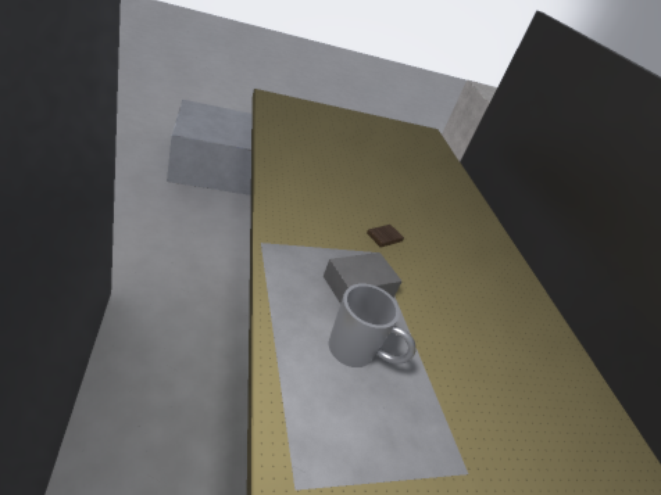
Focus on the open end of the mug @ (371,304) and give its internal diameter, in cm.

6.5

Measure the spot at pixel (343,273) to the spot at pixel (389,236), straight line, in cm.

19.3

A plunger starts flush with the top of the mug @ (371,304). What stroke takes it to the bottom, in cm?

7.9

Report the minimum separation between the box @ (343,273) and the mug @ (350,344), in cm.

3.6

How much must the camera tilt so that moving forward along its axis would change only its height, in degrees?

53

